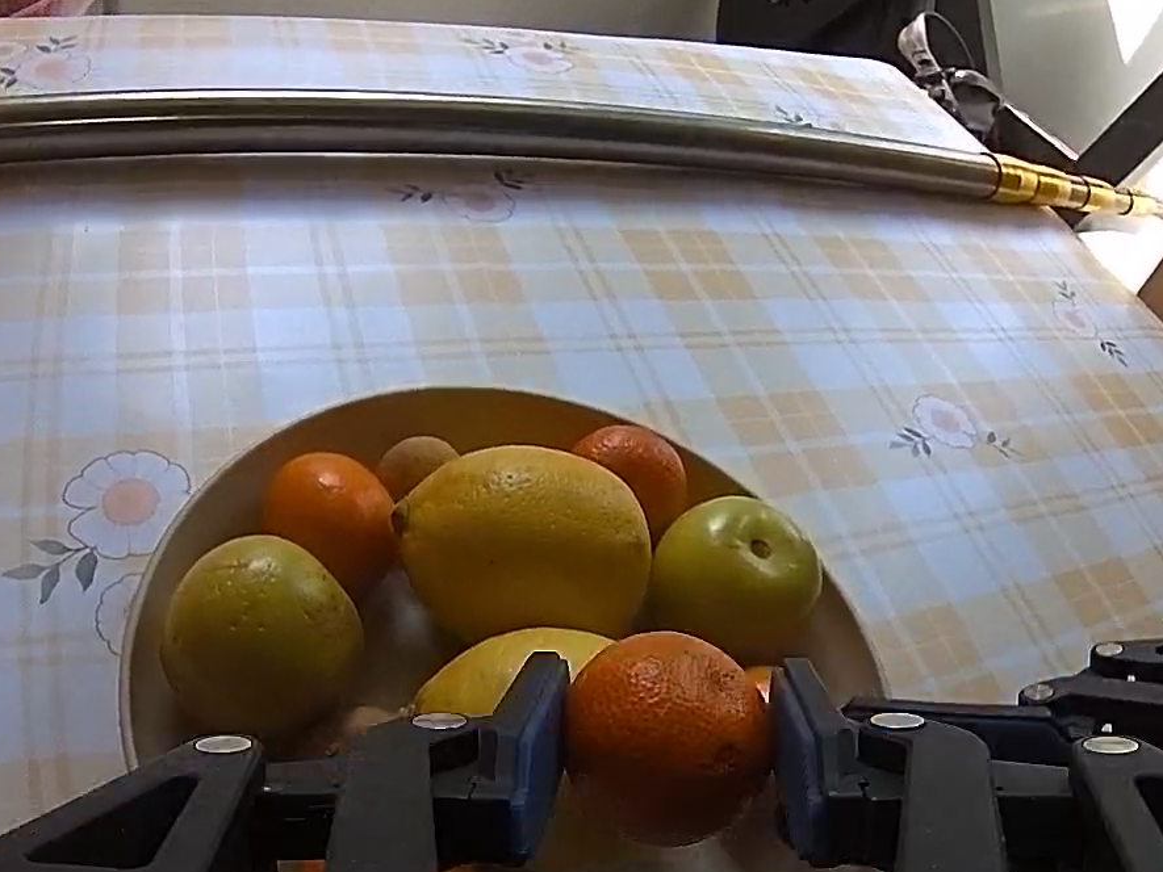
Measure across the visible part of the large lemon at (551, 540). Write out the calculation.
Physical size ≈ 6.1 cm
Opposite edges: (398, 548), (649, 536)
Size in pixels = √((649 − 398)² + (548 − 536)²) = 251 px
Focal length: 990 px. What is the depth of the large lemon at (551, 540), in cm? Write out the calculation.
Distance from the camera = focal length × physical size ÷ size in pixels = 990 × 6.1 ÷ 251 = 24.1 cm
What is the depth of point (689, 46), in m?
0.63
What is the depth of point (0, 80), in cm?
36.4
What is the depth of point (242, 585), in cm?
19.7
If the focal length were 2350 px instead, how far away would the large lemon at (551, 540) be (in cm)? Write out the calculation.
Distance from the camera = focal length × physical size ÷ size in pixels = 2350 × 6.1 ÷ 251 = 57.1 cm
